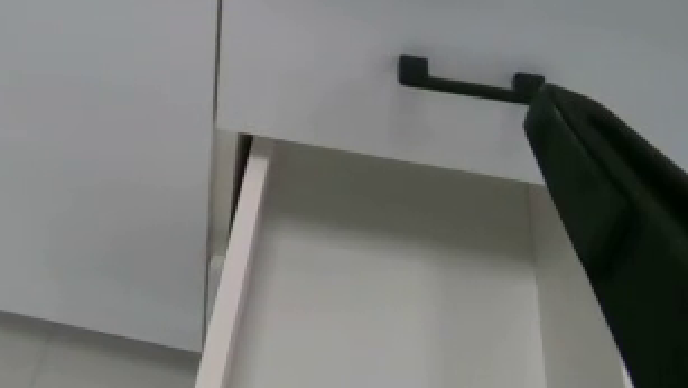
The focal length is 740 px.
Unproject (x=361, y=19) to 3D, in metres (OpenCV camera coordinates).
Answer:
(0.011, -0.125, 0.528)

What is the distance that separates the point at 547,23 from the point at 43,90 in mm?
407

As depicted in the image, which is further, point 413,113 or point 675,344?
point 413,113

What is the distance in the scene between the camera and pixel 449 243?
81.0cm

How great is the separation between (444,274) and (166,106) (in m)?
0.34

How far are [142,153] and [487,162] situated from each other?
0.987ft

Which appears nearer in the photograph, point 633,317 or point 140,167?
point 633,317

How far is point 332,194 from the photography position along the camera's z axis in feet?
2.68

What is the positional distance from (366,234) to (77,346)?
491 millimetres

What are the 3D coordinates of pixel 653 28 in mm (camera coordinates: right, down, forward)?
(199, -110, 520)

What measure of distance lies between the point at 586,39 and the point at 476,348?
334mm

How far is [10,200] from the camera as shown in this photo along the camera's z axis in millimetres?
736

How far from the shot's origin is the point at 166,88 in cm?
59.4

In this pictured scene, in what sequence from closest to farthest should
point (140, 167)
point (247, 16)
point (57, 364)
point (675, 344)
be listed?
1. point (675, 344)
2. point (247, 16)
3. point (140, 167)
4. point (57, 364)

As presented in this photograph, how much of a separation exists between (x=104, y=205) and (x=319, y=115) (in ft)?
0.87

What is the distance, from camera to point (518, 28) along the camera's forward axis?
1.725 ft

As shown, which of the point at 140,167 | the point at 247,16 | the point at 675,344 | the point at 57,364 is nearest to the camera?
the point at 675,344

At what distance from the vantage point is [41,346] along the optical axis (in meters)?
1.01

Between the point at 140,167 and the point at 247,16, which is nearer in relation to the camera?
the point at 247,16

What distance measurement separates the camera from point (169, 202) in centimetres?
71.0

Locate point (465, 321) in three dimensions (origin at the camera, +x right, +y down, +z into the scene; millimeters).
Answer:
(114, 124, 760)

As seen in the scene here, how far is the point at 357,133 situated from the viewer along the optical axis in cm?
61.6

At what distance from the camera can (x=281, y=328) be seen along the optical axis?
2.350 ft
